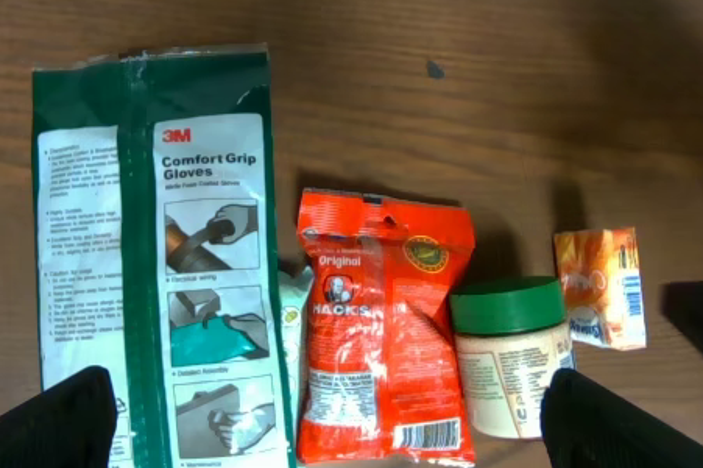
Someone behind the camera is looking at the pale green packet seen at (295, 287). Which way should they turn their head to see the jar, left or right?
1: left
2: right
2
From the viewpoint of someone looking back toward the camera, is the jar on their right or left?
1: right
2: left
2
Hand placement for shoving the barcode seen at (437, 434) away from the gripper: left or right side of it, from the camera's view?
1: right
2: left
2
